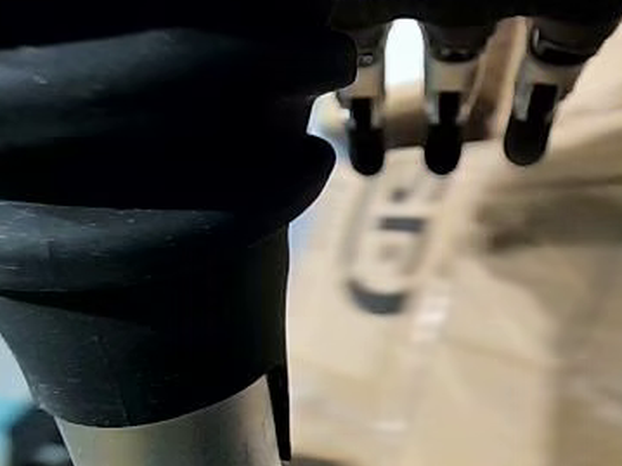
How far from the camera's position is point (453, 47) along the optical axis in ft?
0.416

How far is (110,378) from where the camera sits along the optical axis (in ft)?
0.224

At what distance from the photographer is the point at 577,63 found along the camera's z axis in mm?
121

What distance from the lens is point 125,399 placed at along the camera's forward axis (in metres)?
0.070

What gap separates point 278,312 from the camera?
2.99 inches

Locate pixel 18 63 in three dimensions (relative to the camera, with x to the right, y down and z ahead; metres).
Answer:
(-0.026, -0.015, 0.051)

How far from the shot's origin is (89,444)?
2.96 inches

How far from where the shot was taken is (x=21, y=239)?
2.25 inches

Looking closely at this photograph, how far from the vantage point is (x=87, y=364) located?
0.221 feet

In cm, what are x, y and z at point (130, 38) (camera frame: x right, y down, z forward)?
(-1.6, -1.8, 5.1)

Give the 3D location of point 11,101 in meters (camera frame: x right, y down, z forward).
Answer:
(-0.027, -0.012, 0.051)

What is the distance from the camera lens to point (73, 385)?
2.72 inches
